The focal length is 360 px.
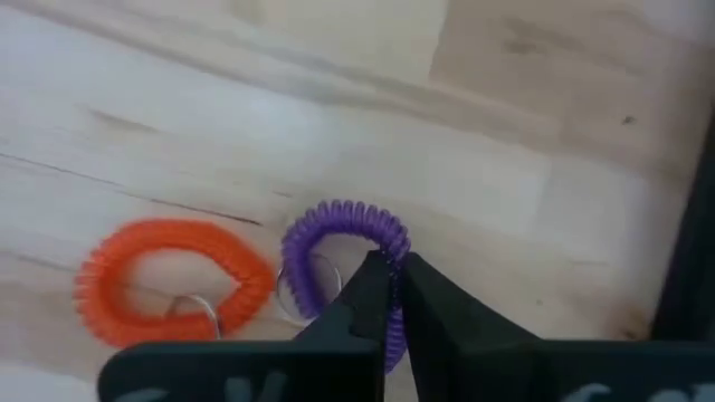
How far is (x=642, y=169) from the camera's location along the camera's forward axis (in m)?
0.130

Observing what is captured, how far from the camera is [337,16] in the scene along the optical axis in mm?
122

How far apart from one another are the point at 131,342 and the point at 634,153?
0.184m

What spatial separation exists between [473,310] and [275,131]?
0.086 metres

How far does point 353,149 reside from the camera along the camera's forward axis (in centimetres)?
12.4

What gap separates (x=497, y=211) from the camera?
0.127 metres

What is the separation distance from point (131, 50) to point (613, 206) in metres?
0.175

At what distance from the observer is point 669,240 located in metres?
0.131

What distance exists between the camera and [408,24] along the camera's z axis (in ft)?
0.407

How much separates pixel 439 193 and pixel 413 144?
0.019 meters

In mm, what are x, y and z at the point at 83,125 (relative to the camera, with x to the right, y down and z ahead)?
(-91, -26, 118)

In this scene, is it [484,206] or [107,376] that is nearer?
[107,376]

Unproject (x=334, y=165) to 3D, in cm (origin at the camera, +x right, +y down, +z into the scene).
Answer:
(-0.8, -1.3, 12.4)

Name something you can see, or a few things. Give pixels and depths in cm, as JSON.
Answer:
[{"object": "orange coil", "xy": [168, 278], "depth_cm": 12.1}, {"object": "purple coil", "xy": [340, 257], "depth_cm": 12.4}]

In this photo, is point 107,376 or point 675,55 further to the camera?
point 675,55

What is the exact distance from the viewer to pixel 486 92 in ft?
0.414

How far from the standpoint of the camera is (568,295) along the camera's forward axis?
12.9 centimetres
